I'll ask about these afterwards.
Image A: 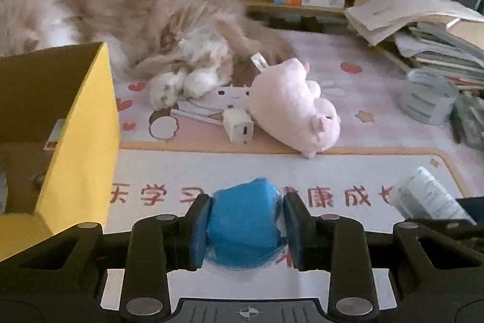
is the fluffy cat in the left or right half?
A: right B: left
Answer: B: left
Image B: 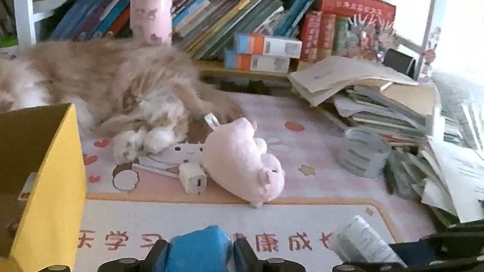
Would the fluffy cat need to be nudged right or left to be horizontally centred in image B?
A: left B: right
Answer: B: right
